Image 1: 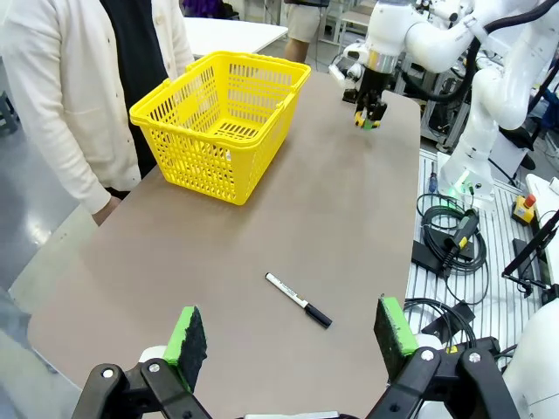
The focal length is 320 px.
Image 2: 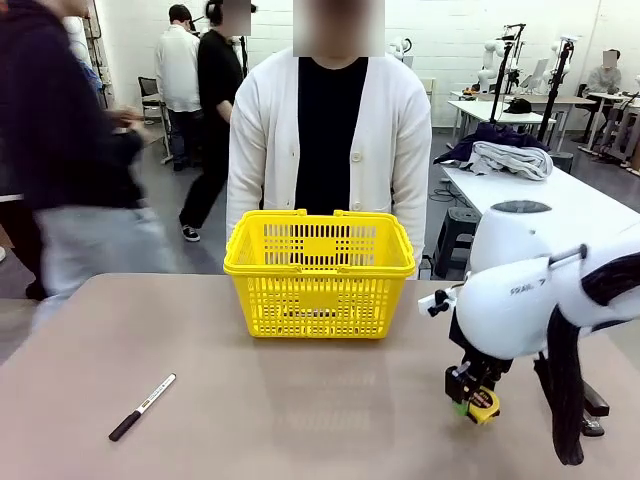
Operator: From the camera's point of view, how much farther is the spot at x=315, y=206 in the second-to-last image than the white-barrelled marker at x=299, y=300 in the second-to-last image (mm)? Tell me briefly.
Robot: 149 mm behind.
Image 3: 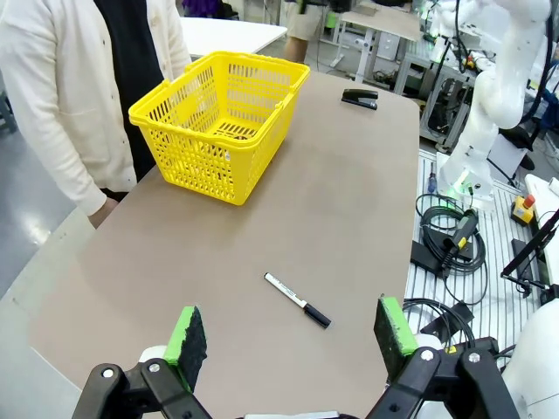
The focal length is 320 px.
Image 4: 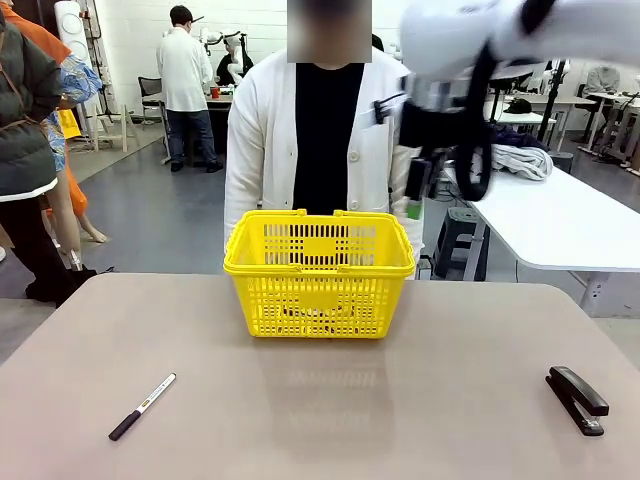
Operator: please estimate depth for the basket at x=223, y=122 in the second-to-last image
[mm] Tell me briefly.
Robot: It's 818 mm away.
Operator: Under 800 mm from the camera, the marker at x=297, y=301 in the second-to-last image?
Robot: yep
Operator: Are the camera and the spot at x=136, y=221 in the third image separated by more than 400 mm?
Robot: yep
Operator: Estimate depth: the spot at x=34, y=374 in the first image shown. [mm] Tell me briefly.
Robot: It's about 1046 mm away.
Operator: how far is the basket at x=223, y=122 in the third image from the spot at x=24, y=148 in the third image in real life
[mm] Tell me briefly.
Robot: Somewhere around 2437 mm.
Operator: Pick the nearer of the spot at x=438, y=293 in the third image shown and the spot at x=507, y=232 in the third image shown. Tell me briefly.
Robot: The spot at x=438, y=293 in the third image shown is the nearer one.
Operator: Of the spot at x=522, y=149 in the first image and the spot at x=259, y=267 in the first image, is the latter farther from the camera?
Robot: nope
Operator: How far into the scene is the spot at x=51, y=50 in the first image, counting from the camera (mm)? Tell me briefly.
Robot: That's 400 mm.
